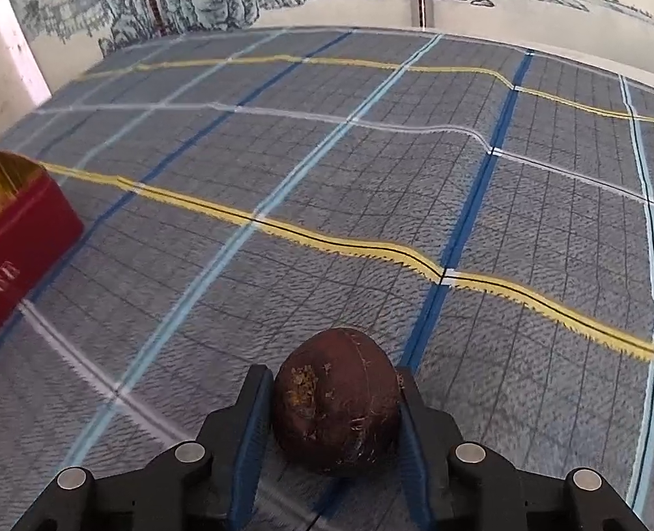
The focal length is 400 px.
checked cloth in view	yes
